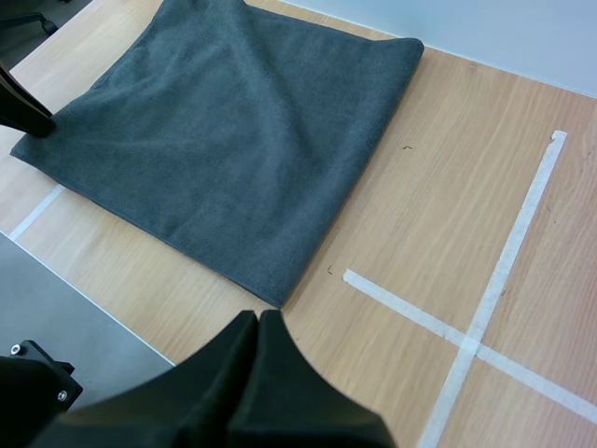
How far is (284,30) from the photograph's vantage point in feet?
1.534

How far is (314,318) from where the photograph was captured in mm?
315

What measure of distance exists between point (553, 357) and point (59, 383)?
0.408 m

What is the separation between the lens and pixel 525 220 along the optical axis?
33.0cm

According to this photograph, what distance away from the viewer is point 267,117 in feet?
1.340

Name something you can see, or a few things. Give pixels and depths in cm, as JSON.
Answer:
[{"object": "white tape cross", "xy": [476, 342], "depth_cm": 29.2}]

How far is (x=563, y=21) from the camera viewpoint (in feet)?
1.113

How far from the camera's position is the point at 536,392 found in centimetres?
27.3

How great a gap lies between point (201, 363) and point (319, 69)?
418mm

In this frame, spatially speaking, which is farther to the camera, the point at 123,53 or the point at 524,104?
the point at 123,53

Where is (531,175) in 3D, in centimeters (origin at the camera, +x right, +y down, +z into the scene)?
(22.3, -5.0, 34.9)

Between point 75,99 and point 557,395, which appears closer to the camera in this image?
point 557,395

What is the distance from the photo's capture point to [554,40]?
35.7 cm

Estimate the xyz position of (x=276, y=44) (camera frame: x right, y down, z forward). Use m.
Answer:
(-0.033, -0.233, 0.457)

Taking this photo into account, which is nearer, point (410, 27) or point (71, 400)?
point (71, 400)

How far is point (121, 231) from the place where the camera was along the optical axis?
0.372 metres

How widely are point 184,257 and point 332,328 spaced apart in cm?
15.9

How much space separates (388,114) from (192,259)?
0.254 meters
